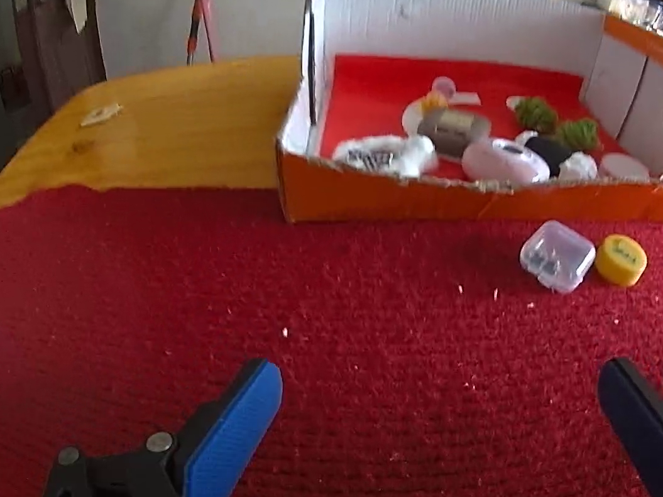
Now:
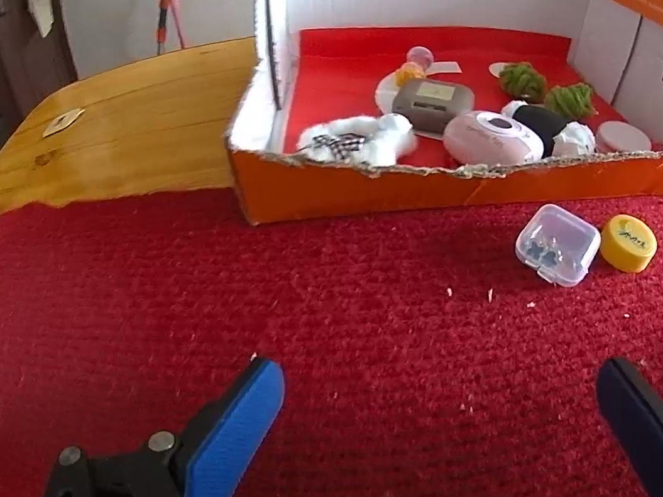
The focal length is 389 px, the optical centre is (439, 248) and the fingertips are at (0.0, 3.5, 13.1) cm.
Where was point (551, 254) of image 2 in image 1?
[551, 263]
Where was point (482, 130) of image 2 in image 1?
[496, 155]
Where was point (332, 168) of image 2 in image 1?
[367, 175]
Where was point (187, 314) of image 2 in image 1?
[225, 292]
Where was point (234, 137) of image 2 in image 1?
[284, 140]
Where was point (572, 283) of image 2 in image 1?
[568, 290]
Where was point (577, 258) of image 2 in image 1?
[574, 268]
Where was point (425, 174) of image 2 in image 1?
[446, 186]
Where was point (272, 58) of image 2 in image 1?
[312, 77]
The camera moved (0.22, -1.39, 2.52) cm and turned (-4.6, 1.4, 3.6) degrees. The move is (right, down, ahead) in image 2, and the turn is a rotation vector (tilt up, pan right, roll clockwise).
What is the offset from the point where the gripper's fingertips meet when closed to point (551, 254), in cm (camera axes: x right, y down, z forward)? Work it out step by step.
Same point in image 1: (551, 263)
Lens distortion: small
Corrected for the turn = (551, 263) rotated by (4.6, -1.4, -3.6) degrees = (541, 225)
Parallax in y = 225 - 254 = -29 px
Pixels from centre = 225 - 248 = -23 px
Depth = (focal length × move down - pixels from centre × move ahead) / parallax = (389 × (-1.39) - (-23) × 2.52) / (-29) = (-540.71 - (-57.96)) / (-29) = -482.75 / (-29) = 16.6 cm
Right of the camera ≈ 5.0 cm
Down from the camera ≈ 0.3 cm
Offset = (right, down, depth) - fingertips = (5.0, 0.3, 16.6) - (0.0, 3.5, 13.1) = (5.0, -3.2, 3.5) cm
Would the fingertips close on that exact spot? no
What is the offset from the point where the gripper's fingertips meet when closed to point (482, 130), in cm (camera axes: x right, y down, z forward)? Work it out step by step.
Same point in image 1: (496, 155)
Lens distortion: too large to triangulate
Estimated depth ≈ 19.1 cm
Right of the camera ≈ 2.2 cm
Down from the camera ≈ -6.0 cm
Offset = (right, down, depth) - fingertips = (2.2, -6.0, 19.1) - (0.0, 3.5, 13.1) = (2.2, -9.5, 6.0) cm
Would the fingertips close on that exact spot? no
